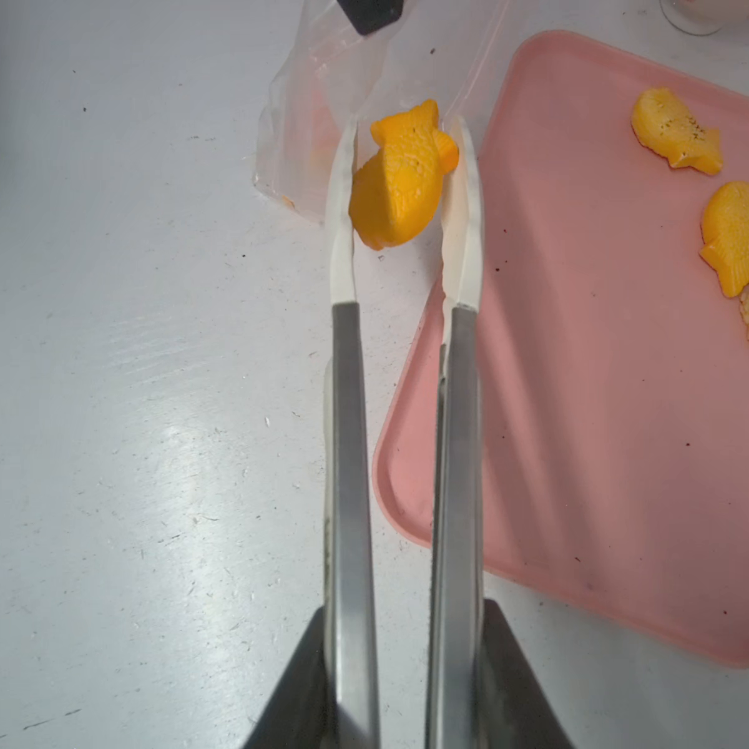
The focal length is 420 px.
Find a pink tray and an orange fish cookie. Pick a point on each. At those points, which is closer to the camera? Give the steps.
Pink tray: pixel (625, 454), depth ≈ 22.6 cm
Orange fish cookie: pixel (399, 179), depth ≈ 14.9 cm
Compare the depths: 14.9 < 22.6
Answer: orange fish cookie
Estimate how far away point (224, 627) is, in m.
0.203
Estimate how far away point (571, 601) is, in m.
0.208
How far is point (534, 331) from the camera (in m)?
0.241
